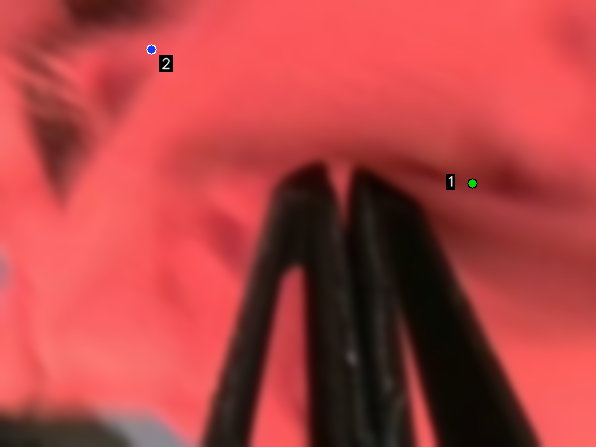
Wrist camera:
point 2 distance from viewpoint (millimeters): 142
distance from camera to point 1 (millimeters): 142
